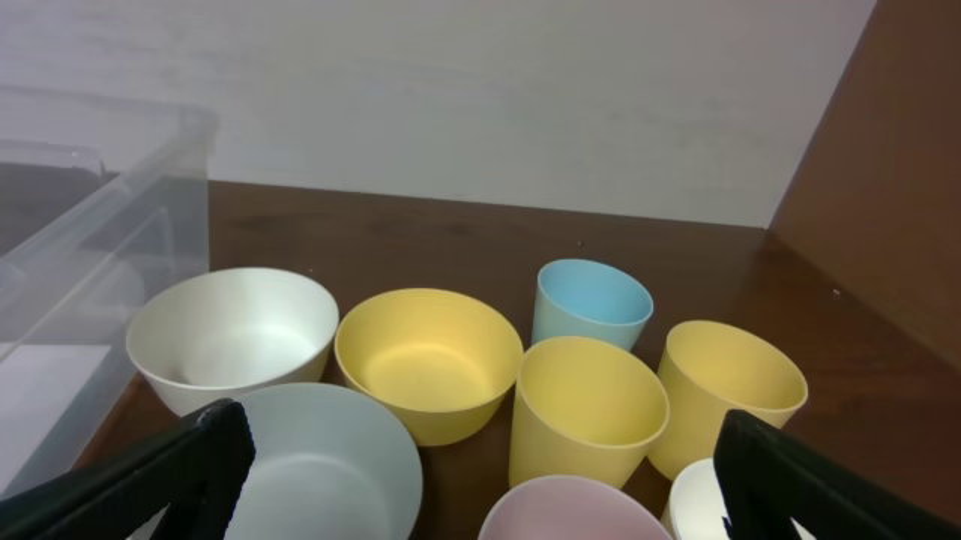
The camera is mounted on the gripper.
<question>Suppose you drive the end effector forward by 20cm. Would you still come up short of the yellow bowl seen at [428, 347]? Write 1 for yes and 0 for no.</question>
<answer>1</answer>
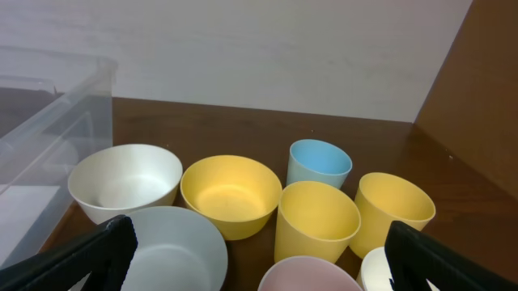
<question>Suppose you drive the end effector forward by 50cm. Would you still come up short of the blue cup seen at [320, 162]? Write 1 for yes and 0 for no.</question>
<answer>0</answer>
